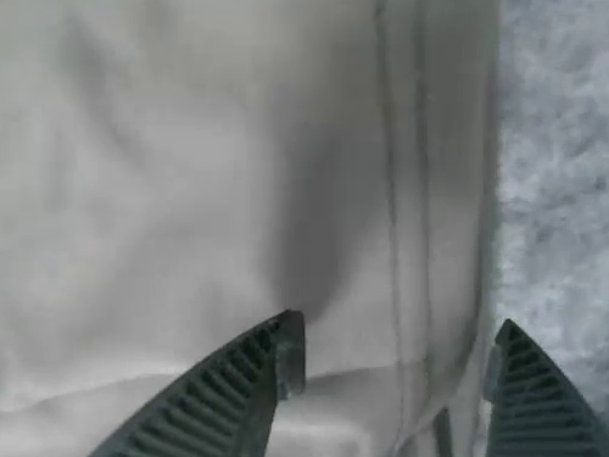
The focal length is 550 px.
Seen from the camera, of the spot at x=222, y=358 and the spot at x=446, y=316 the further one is the spot at x=446, y=316.
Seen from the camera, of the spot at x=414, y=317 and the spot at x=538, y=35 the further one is the spot at x=414, y=317.
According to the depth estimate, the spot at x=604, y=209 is 125 millimeters from the camera.
